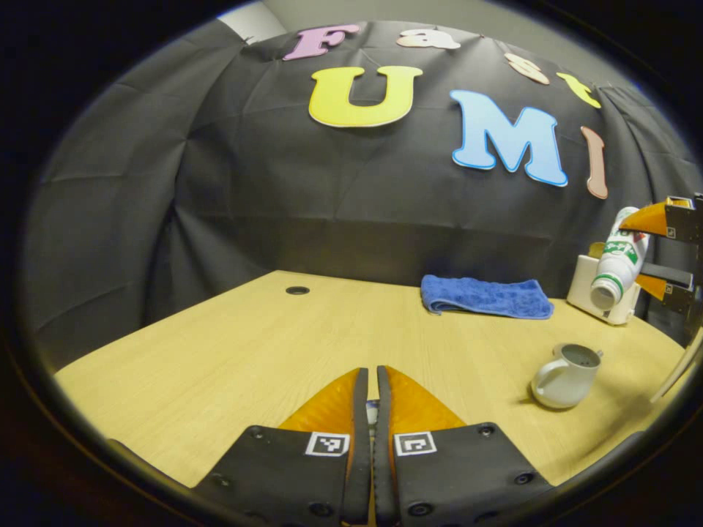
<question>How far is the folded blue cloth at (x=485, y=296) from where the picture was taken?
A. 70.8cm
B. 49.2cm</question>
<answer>B</answer>
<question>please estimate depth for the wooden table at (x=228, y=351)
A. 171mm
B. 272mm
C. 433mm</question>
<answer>B</answer>
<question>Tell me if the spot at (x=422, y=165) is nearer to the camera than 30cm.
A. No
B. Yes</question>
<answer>A</answer>
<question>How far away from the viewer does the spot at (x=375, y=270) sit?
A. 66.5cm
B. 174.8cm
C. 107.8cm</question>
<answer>A</answer>
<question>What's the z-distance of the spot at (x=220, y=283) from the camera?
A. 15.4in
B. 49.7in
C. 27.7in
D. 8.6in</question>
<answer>C</answer>
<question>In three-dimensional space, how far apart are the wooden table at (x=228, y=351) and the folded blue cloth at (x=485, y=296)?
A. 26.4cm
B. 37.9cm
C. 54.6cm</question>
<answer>C</answer>
